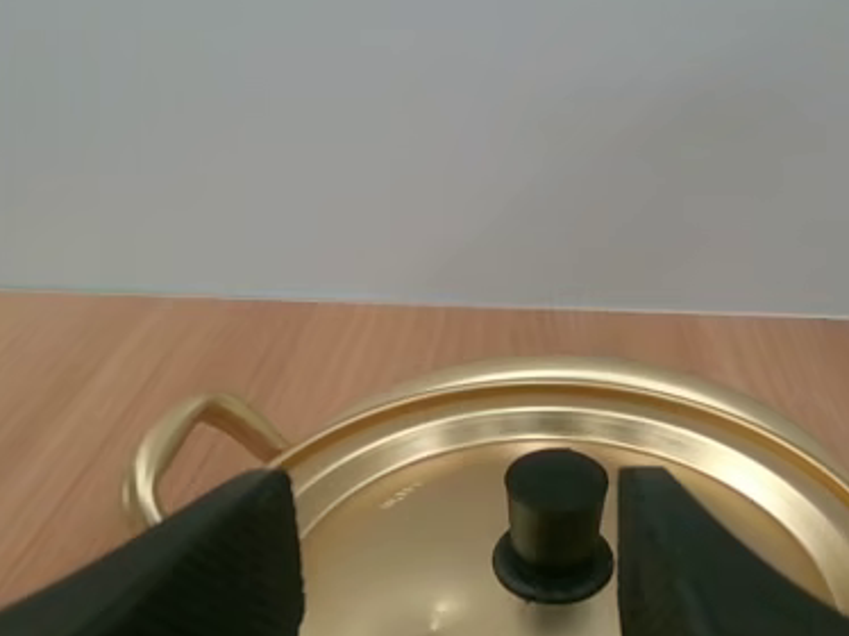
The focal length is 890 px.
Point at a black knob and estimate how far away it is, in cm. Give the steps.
Location: (552, 555)
Endpoints: (552, 448), (552, 603)
Size in the image = 603 - 448 = 155 px
Actual size ≈ 3.4 cm
Depth = focal length · actual size / size in the image = 890 · 3.4 / 155 = 19.5 cm
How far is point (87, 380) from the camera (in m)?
0.385
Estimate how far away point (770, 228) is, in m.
0.419
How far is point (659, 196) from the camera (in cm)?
41.3
